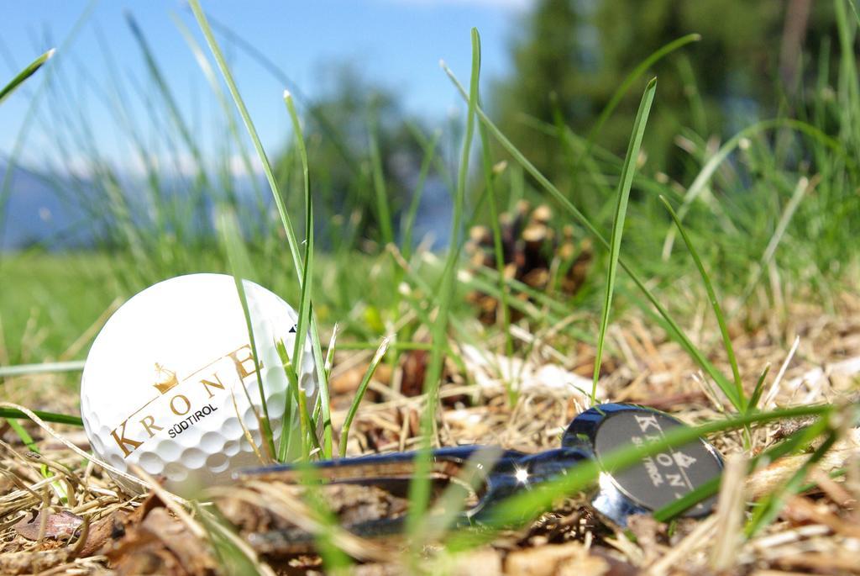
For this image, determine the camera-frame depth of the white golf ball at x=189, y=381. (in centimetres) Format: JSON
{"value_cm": 17.4}

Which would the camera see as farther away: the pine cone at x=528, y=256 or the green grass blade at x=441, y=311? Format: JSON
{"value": "pine cone"}

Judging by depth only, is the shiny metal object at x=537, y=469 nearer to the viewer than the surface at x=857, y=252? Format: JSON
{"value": true}

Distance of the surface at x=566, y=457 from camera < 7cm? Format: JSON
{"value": false}

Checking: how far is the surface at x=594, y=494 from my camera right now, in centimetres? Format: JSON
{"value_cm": 14.2}

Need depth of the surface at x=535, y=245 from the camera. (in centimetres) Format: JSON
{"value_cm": 34.4}

